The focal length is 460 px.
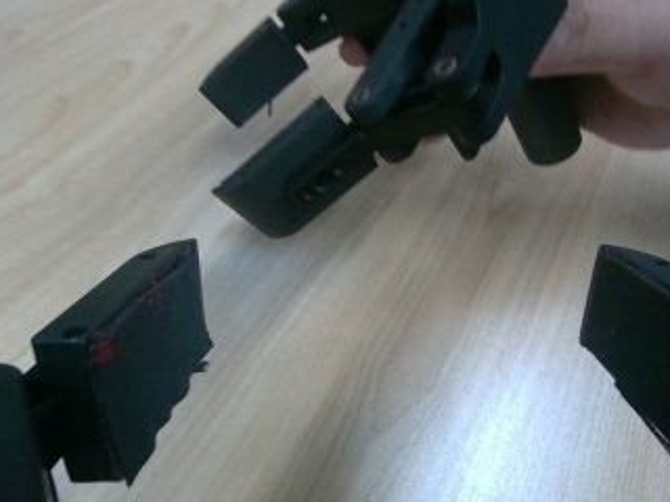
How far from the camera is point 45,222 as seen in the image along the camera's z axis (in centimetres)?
20.4

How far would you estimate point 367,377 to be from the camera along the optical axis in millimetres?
183

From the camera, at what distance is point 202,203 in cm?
21.9

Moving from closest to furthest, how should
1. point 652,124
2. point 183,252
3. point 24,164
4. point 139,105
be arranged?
point 183,252 → point 652,124 → point 24,164 → point 139,105

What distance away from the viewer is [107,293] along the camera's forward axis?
0.075m

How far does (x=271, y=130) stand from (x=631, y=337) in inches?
8.23

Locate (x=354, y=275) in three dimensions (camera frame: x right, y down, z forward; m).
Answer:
(0.009, 0.011, 0.208)

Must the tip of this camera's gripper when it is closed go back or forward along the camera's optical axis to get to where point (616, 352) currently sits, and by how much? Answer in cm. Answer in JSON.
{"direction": "back", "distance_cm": 2.9}

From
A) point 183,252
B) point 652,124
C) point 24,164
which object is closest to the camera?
point 183,252

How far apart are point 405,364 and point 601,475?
0.087 m

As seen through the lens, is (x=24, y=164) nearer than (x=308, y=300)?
No

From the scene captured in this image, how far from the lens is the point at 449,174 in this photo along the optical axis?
0.820 feet

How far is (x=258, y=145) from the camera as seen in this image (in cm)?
24.4

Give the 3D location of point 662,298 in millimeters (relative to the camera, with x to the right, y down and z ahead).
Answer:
(54, 8, 73)

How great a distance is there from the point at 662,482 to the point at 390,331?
0.122m

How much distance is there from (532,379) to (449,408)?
0.136 ft

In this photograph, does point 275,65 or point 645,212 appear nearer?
point 275,65

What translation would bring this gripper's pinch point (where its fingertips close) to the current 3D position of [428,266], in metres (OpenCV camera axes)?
(0.031, 0.000, 0.102)

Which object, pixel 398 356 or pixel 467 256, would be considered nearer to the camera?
pixel 398 356

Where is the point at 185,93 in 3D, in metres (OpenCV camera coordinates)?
(-0.084, -0.089, 0.259)

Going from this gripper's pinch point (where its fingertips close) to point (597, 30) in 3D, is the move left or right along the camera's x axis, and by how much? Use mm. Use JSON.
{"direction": "right", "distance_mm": 61}

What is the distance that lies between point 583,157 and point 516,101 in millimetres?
123

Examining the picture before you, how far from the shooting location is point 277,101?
264 mm

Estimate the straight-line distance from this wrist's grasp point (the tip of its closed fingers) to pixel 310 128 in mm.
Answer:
43

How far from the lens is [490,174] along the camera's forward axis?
0.254 metres

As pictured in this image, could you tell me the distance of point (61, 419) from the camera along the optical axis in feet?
0.215

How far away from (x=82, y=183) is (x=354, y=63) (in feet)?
0.453
